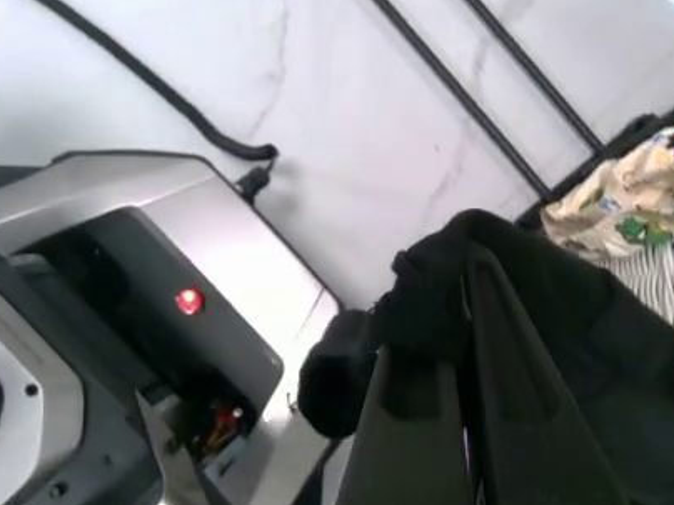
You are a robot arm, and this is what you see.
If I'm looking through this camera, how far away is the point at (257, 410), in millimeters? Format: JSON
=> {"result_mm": 616}
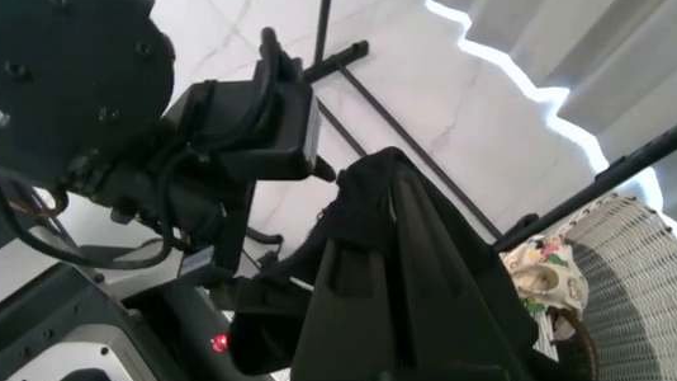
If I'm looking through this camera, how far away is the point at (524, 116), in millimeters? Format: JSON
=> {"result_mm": 1253}
